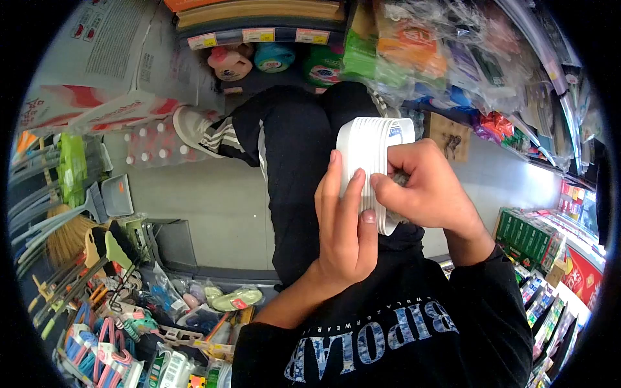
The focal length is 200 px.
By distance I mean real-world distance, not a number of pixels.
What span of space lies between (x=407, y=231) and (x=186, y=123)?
0.66 m

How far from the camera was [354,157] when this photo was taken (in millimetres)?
204

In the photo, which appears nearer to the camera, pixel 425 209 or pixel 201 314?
pixel 425 209

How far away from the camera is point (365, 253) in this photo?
211 mm

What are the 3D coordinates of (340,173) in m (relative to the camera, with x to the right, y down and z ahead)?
(0.033, -0.028, 0.210)

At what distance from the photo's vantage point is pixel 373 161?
0.679ft

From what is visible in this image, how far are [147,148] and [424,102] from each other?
3.917ft

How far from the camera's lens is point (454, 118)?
730 millimetres

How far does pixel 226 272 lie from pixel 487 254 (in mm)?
1117

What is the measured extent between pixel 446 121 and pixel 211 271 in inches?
57.43

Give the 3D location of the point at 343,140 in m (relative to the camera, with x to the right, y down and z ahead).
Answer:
(0.037, -0.066, 0.211)

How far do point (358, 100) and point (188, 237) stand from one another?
1051mm

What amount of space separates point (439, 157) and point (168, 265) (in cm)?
131.7

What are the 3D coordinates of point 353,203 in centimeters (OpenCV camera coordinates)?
(4.4, 0.4, 19.8)

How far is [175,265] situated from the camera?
94.5 cm

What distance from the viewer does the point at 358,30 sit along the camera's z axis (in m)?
0.27

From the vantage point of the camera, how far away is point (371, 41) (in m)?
0.29

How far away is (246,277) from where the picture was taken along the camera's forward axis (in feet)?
3.10

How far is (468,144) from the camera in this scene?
791 mm
